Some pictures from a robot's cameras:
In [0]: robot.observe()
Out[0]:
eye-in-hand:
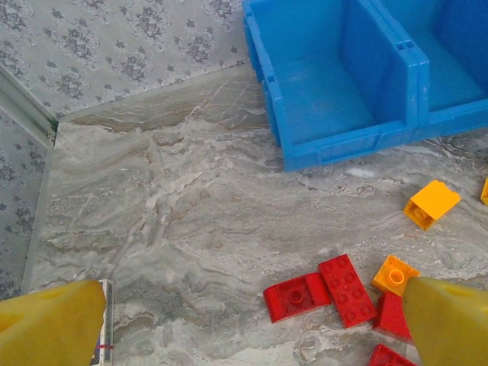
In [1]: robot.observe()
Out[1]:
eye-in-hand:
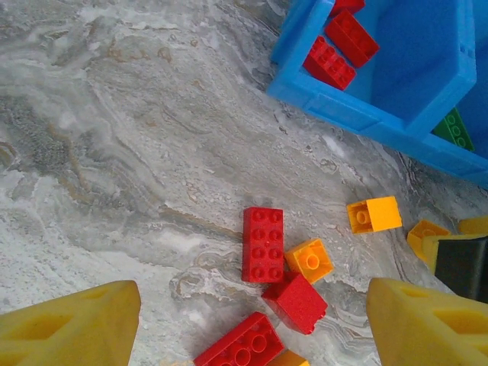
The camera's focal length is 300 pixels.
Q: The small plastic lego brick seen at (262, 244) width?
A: Roughly 3.6 centimetres
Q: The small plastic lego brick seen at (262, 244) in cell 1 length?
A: Roughly 6.4 centimetres
